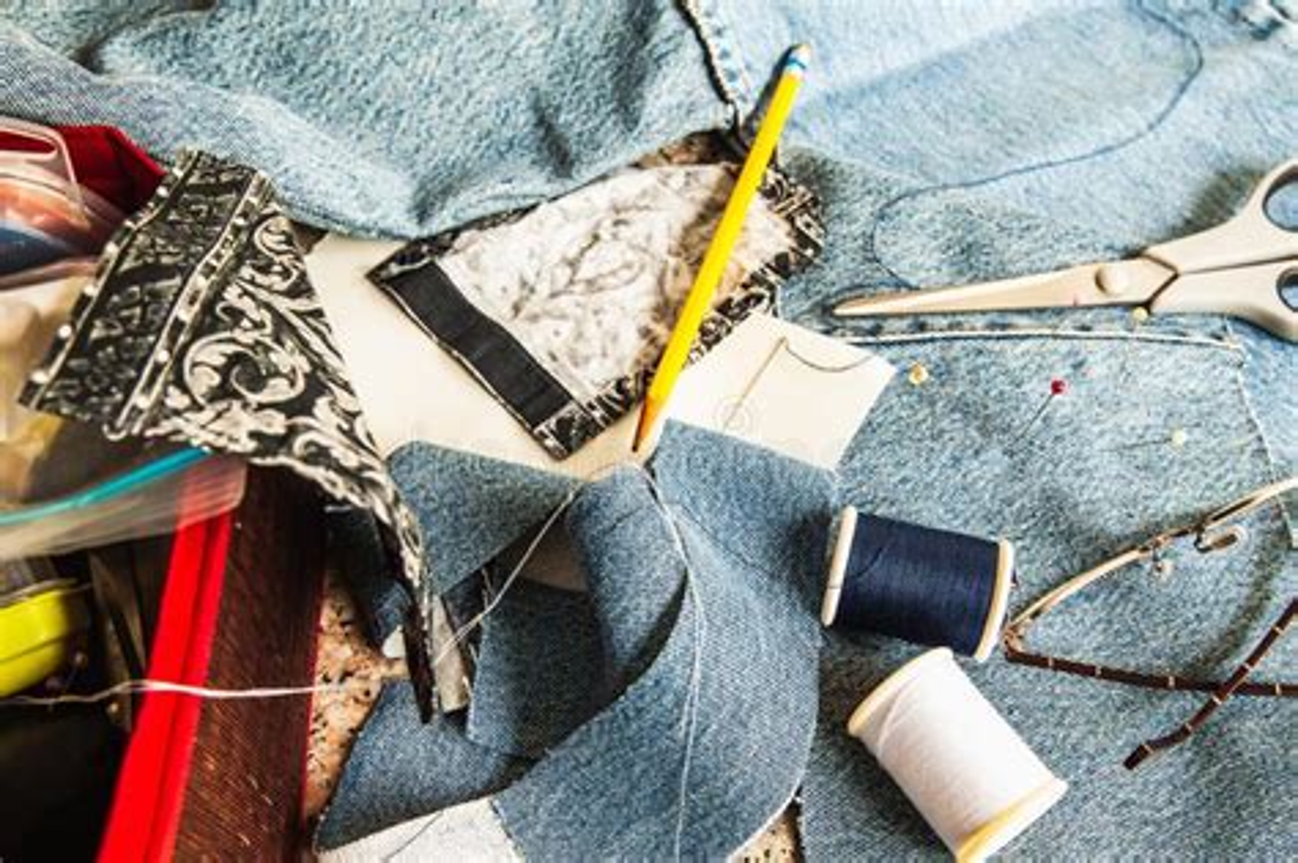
Operator: Need the farther of the fabric patch at pixel (220, 346) and the yellow pencil at pixel (721, 247) from the camera.
Robot: The yellow pencil
Operator: need width of the navy thread spool at pixel (918, 584)
Robot: Approx. 3.6 centimeters
Operator: Out of the navy thread spool at pixel (918, 584) and the yellow pencil at pixel (721, 247), which has the greater longest dimension?
Robot: The yellow pencil
Operator: How wide must the gripper open to fit around the yellow pencil at pixel (721, 247)?
Robot: Approx. 0.8 centimeters
